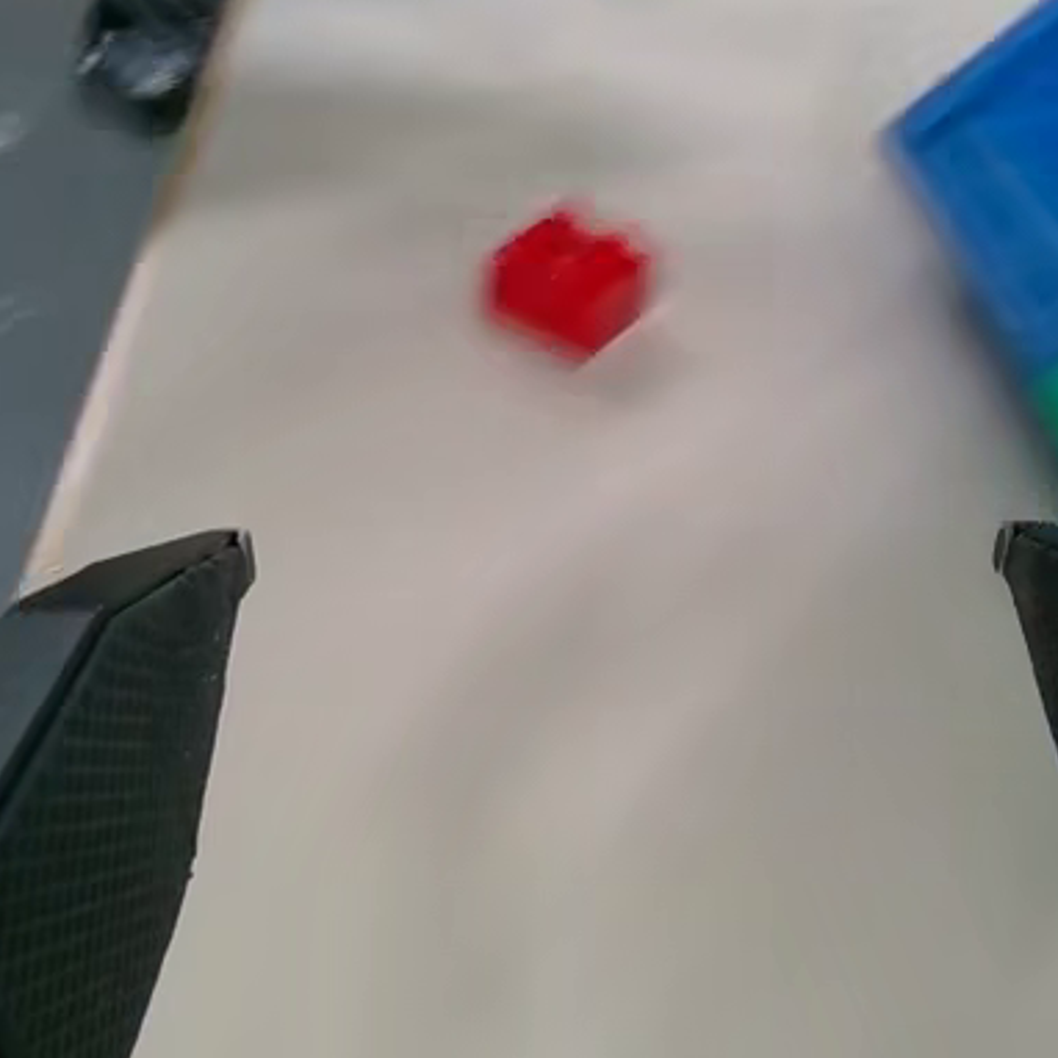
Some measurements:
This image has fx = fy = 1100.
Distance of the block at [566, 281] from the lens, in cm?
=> 26.4 centimeters.
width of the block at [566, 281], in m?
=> 0.038 meters.
